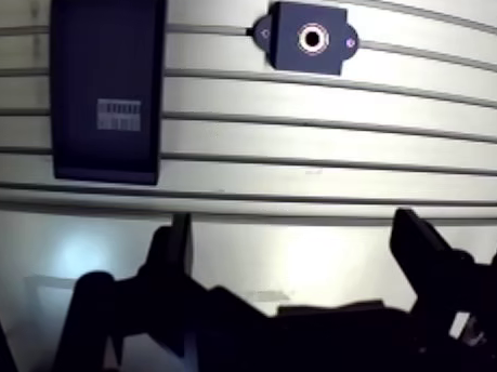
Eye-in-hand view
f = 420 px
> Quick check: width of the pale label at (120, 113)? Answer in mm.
Something like 35 mm.
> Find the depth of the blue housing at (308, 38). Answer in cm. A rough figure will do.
About 43 cm from the camera.
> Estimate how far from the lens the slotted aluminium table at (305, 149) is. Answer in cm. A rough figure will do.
49 cm, roughly.
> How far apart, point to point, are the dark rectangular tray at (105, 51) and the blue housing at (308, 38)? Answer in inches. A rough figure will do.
The distance is about 9 in.
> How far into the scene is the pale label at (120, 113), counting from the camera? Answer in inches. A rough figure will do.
Maybe 18 in.
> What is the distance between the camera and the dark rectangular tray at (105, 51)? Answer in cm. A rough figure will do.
About 43 cm.
